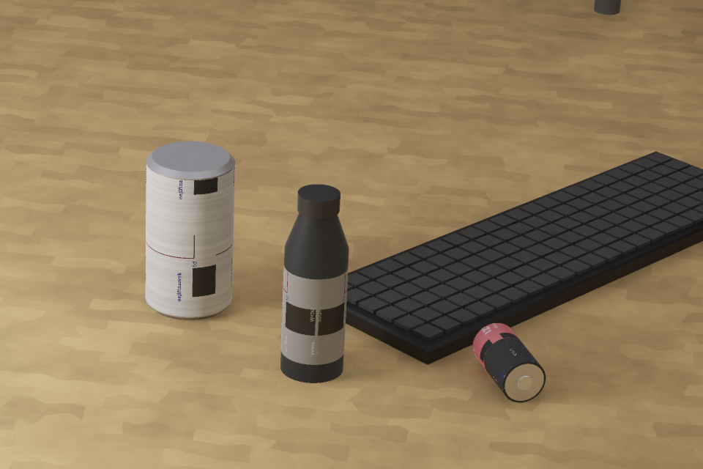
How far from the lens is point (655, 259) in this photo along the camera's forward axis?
175.2 cm

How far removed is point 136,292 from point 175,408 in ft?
0.595

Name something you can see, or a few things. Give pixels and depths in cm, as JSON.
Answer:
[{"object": "keyboard", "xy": [528, 258], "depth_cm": 171.3}, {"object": "can", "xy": [190, 229], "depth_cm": 159.1}]

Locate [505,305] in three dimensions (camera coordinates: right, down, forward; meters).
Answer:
(0.117, 0.054, 1.639)

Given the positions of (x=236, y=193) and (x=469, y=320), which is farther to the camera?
(x=236, y=193)

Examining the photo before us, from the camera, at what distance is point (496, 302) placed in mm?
1640

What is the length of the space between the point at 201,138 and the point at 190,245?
36.5 cm

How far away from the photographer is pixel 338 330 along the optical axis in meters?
1.540

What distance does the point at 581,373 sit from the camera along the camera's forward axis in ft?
5.182

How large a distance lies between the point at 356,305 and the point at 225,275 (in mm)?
102

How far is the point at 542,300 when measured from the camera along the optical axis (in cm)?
165.6

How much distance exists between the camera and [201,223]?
159.1 cm

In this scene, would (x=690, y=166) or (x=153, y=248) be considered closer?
(x=153, y=248)

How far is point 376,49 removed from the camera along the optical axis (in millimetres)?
2180

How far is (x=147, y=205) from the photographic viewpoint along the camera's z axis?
160.6 cm

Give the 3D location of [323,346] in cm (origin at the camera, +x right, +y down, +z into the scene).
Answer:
(-2.0, 8.0, 153.6)

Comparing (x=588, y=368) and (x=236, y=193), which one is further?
(x=236, y=193)

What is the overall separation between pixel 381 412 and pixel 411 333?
3.87 inches
